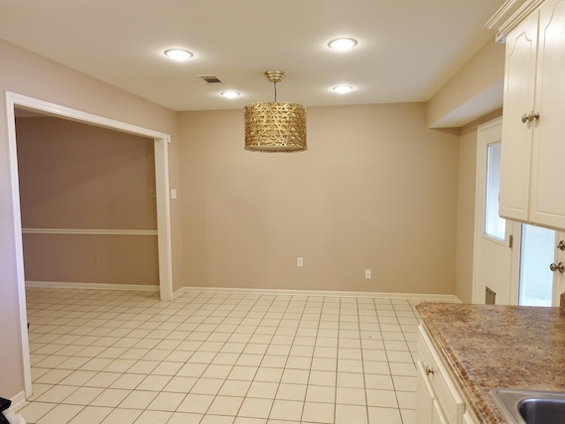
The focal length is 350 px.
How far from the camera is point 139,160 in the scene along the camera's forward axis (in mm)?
4734

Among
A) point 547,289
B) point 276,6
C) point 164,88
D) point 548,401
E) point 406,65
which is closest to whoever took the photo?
point 548,401

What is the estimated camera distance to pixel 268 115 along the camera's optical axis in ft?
8.37

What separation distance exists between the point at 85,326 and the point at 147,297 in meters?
0.97

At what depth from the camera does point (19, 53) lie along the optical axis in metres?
2.41

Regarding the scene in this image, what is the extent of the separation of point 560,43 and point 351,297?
3680 mm

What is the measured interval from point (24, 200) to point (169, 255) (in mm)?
2445

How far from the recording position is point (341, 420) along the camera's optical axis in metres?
2.14

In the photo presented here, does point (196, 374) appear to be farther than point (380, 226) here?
No

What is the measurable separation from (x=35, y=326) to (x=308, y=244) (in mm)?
3136

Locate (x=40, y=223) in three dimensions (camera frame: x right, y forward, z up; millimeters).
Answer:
(-3489, 5132, -171)

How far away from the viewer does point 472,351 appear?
126 centimetres

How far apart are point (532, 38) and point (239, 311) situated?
362cm

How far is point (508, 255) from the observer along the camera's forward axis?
114 inches

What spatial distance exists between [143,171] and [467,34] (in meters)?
4.03

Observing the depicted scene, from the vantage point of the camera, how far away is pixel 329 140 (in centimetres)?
433

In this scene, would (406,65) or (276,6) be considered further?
(406,65)

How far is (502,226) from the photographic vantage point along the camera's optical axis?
3033 millimetres

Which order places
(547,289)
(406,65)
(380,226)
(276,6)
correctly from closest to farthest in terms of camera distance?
(276,6) < (547,289) < (406,65) < (380,226)

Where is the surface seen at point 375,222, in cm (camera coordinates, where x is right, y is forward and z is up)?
(118, 432, -14)

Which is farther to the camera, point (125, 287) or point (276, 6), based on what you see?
point (125, 287)

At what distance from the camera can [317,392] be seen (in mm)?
2434

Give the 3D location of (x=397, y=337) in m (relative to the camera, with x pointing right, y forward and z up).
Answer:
(1.10, 3.28, -1.20)
